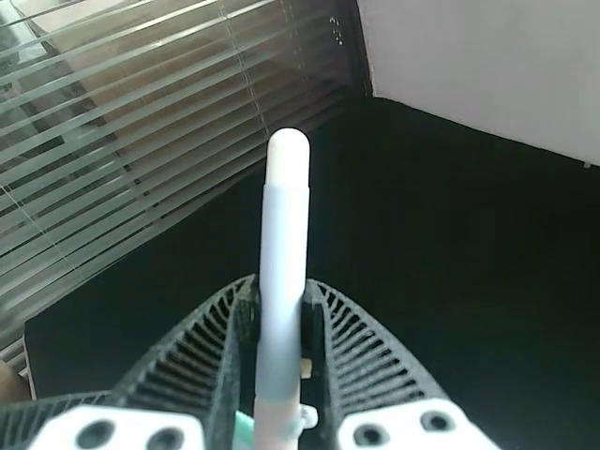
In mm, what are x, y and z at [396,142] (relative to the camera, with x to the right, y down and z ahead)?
(147, -110, 621)

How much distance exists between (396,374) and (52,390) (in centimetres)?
49.4

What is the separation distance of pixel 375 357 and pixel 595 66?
0.482 metres

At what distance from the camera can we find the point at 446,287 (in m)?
0.419

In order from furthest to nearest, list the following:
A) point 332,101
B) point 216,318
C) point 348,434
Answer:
point 332,101 → point 216,318 → point 348,434

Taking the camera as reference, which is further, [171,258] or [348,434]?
[171,258]

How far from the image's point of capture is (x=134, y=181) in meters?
0.602

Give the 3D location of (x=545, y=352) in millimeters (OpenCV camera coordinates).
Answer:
(203, 108, 347)

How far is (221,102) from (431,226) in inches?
13.91

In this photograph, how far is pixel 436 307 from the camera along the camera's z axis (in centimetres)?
40.6

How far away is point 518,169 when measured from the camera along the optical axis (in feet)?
1.672

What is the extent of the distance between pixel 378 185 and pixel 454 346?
0.246 metres

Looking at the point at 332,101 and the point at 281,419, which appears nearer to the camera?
the point at 281,419

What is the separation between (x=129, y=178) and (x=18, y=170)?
5.14 inches

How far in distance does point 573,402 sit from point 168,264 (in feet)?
1.498

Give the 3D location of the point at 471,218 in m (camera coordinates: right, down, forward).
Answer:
(0.195, 0.000, 0.472)

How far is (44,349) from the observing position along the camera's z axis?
20.30 inches

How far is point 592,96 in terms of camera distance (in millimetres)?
453

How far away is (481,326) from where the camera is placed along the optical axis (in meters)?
0.379

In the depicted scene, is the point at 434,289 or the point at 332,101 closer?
the point at 434,289

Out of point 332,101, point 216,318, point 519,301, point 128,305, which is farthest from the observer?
point 332,101

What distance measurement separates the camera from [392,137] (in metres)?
0.633

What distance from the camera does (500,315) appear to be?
1.254 ft
